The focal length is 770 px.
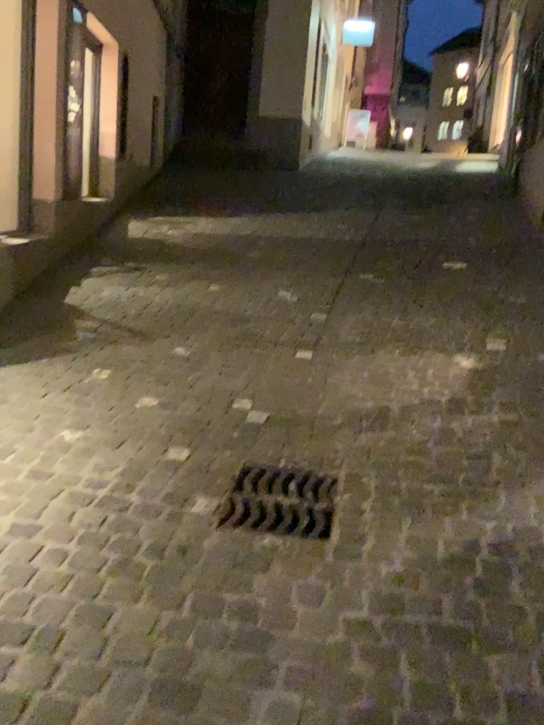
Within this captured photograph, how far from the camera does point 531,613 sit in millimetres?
2092

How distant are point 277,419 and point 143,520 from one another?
99 cm

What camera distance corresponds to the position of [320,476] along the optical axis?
2867 millimetres

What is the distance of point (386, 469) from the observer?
291 centimetres

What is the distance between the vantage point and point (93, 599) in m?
2.06

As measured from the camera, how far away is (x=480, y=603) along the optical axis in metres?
2.13

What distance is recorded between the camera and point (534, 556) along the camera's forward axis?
235 cm

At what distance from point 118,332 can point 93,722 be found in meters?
2.70

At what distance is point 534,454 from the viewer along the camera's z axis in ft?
9.79

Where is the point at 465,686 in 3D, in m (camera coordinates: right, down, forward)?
(0.45, 0.75, 1.83)

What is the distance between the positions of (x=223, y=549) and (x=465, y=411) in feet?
4.86

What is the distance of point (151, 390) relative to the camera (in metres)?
3.50

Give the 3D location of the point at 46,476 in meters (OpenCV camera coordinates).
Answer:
(-0.77, 0.39, 2.67)

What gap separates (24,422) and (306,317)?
6.63 feet

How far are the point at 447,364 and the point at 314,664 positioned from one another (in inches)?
90.9

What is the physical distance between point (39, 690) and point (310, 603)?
72cm

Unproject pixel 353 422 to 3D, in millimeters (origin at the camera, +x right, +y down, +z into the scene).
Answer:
(350, 256, 3316)

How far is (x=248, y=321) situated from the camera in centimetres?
453
